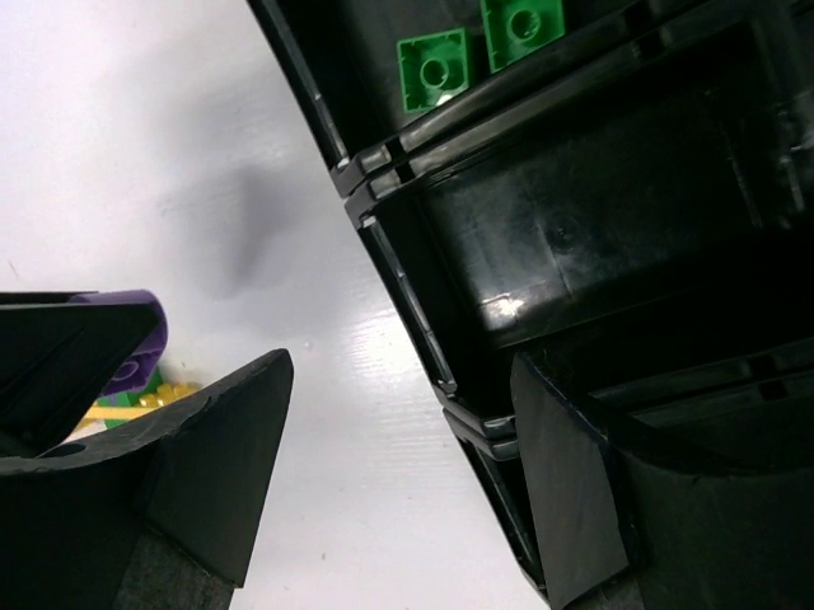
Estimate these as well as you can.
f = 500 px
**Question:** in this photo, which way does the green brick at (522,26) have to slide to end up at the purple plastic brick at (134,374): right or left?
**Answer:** Left.

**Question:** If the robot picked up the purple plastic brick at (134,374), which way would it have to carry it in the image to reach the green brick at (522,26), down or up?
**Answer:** Up.

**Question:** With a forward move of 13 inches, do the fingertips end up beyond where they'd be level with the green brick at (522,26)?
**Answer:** Yes.

